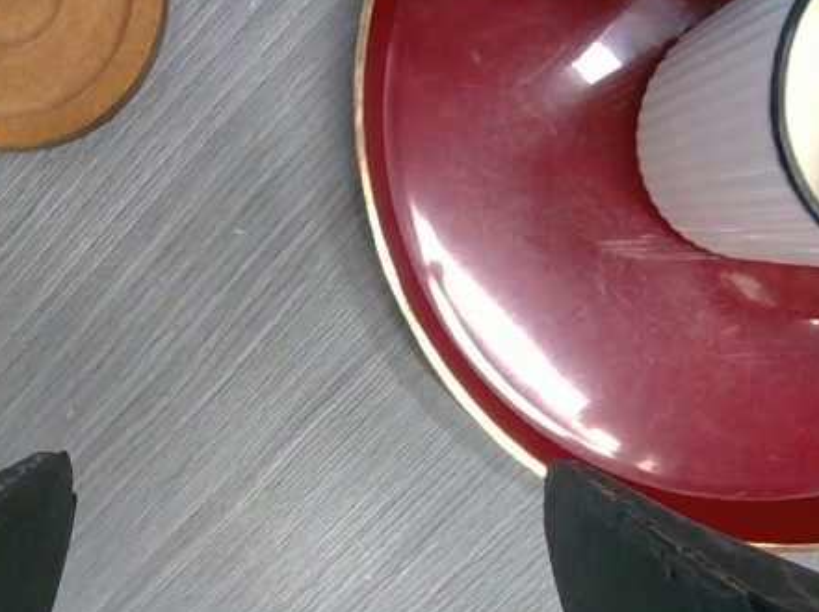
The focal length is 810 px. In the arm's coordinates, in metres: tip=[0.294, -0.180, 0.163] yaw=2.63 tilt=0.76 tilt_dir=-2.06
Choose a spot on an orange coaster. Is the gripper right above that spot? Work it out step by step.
Orange coaster: at (4, 15)
Where the gripper would land: (320, 378)
Offset right in the picture ≈ -0.108 m
Offset up in the picture ≈ 0.126 m
Picture right, in the arm's axes = (cos(yaw), sin(yaw)) = (cos(2.63), sin(2.63)) = (-0.872, 0.490)
Picture up, in the arm's axes = (-sin(yaw), cos(yaw)) = (-0.490, -0.872)
Move = offset right × picture right + offset up × picture up = -0.108 × (-0.872, 0.490) + 0.126 × (-0.490, -0.872) = (0.032, -0.163) m
Goal = tip + move = (0.294, -0.180) + (0.032, -0.163) = (0.326, -0.343) m
Distance to move = √(0.032² + (-0.163)²) = 0.166 m
Lined up (within 0.02 m)? 0.166 ≥ 0.02, so no
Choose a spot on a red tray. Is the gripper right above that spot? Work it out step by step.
Red tray: at (775, 392)
Where the gripper would land: (320, 378)
Offset right in the picture ≈ 0.166 m
Offset up in the picture ≈ -0.003 m
Picture right, in the arm's axes = (cos(yaw), sin(yaw)) = (cos(2.63), sin(2.63)) = (-0.872, 0.490)
Picture up, in the arm's axes = (-sin(yaw), cos(yaw)) = (-0.490, -0.872)
Move = offset right × picture right + offset up × picture up = 0.166 × (-0.872, 0.490) + (-0.003) × (-0.490, -0.872) = (-0.143, 0.084) m
Goal = tip + move = (0.294, -0.180) + (-0.143, 0.084) = (0.151, -0.096) m
Distance to move = √((-0.143)² + 0.084²) = 0.166 m
Lined up (within 0.02 m)? 0.166 ≥ 0.02, so no
